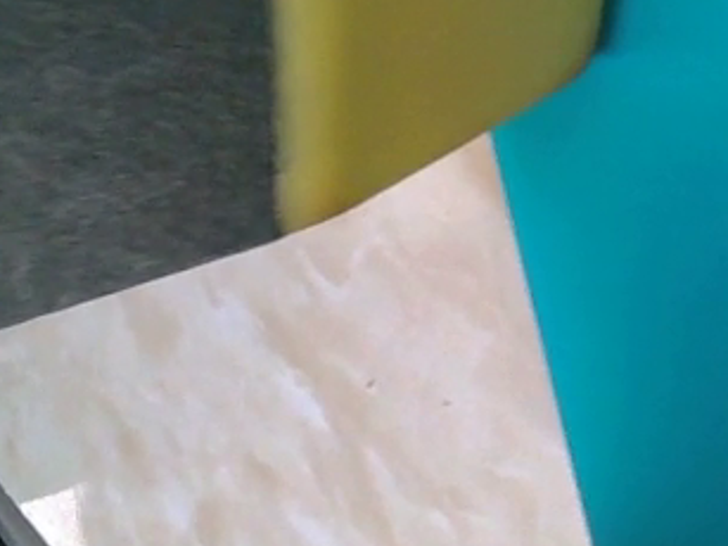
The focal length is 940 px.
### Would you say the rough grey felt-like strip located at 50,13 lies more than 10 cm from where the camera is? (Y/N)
N.

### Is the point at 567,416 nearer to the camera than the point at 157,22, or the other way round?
The point at 157,22.

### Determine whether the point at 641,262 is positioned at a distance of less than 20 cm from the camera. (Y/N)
Y.

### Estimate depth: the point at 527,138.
10.8 cm.

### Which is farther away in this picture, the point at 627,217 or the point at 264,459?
The point at 264,459.

